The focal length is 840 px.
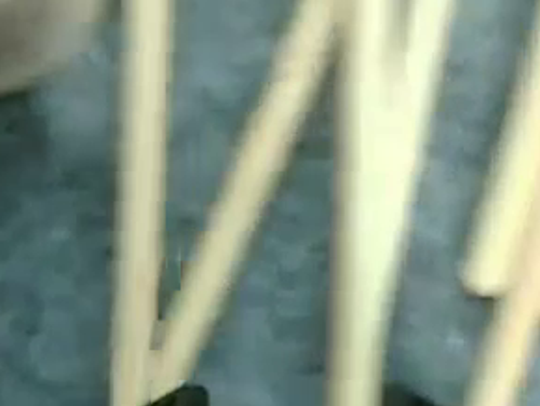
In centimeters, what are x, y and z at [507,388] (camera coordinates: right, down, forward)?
(3.6, 2.8, 12.4)

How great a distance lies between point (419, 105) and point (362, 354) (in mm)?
38

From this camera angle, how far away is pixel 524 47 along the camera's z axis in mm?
123

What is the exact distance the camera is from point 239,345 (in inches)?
5.05

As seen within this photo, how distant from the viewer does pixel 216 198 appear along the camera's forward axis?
0.13 meters

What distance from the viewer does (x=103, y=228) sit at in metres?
0.13

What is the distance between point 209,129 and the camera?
0.416ft

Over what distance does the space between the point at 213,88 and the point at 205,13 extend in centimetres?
1.1

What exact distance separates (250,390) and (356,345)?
18 millimetres

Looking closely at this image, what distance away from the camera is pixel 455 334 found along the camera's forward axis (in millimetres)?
128

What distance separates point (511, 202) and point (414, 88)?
22 mm

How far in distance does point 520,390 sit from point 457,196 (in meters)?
0.03

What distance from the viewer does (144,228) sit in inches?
4.99

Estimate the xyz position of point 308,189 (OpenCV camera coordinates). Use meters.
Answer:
(0.006, -0.002, 0.126)

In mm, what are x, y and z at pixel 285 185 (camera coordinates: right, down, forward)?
(2, -3, 126)

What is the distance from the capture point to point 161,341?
0.13 metres

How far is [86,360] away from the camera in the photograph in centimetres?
12.9
